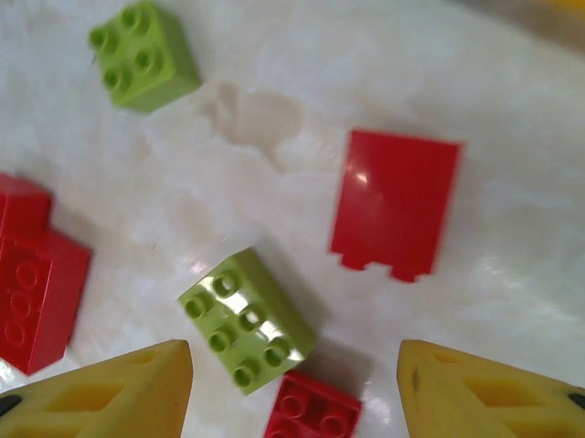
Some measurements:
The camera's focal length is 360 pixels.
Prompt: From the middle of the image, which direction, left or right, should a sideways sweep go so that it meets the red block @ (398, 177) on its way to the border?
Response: Right.

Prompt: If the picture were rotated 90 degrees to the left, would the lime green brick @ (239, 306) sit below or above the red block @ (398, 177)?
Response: Below.

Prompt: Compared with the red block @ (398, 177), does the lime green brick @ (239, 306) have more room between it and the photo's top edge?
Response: Yes.

